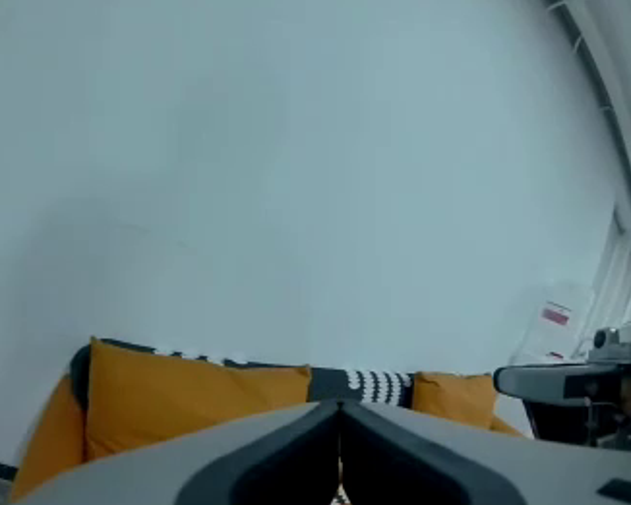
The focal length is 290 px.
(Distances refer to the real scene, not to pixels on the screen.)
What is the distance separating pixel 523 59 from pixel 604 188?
1687mm

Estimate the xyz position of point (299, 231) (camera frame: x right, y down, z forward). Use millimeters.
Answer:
(-45, -58, 792)

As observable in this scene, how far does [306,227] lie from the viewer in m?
0.800

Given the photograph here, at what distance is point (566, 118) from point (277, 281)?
1.862 meters

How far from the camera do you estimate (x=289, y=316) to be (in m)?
0.834

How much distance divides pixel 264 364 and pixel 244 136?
2.077ft

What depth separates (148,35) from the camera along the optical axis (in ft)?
1.731

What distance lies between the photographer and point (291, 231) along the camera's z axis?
30.85 inches

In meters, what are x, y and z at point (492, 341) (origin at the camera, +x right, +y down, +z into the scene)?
(0.936, 0.476, 1.362)

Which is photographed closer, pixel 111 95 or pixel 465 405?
pixel 111 95

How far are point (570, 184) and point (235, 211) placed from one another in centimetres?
195.9

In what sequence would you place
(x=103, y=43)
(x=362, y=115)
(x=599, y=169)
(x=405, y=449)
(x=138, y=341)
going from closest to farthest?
(x=405, y=449)
(x=103, y=43)
(x=138, y=341)
(x=362, y=115)
(x=599, y=169)

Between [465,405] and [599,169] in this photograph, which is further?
[599,169]

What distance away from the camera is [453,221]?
1.034 metres

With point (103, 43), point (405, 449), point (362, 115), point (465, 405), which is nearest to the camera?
point (405, 449)

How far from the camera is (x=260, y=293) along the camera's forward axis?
78.4cm

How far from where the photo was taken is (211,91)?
624 mm

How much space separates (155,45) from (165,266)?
1.686 ft

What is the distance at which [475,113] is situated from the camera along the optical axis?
0.974 meters

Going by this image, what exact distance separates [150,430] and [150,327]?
25.7 centimetres

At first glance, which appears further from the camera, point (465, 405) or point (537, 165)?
point (537, 165)

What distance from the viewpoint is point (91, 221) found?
0.575 metres

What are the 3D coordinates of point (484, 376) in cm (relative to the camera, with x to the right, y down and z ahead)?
(78.3, 58.1, 117.6)
